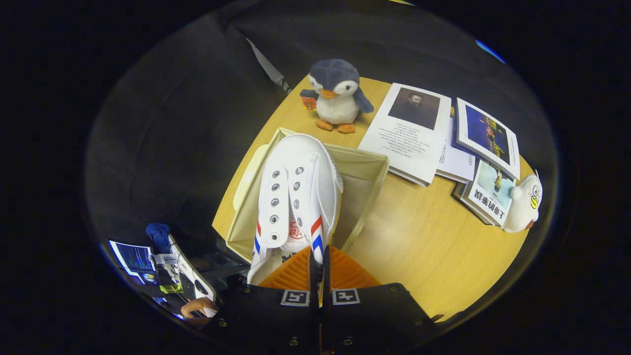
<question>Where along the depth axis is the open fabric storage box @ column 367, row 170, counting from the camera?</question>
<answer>28.0cm</answer>
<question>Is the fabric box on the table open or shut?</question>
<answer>Open</answer>
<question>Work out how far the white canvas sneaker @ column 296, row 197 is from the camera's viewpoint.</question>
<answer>13.9cm</answer>
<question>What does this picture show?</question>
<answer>A wide-angle view of a wooden table holding a plush penguin, some books, a white toy and a fabric box, with a white shoe in front of the gripper.</answer>
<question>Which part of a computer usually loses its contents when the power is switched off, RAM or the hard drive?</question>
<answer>RAM</answer>
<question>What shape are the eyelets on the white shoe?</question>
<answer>The eyelets are round.</answer>
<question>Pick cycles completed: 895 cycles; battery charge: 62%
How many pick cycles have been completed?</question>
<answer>895 pick cycles have been completed.</answer>
